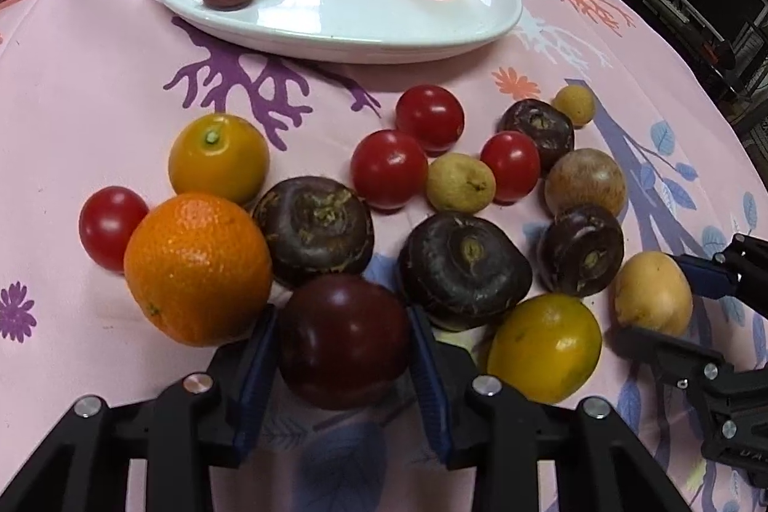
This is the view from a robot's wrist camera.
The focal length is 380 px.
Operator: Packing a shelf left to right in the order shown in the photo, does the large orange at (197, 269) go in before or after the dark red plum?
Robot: before
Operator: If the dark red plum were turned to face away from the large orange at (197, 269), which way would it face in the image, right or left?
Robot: right
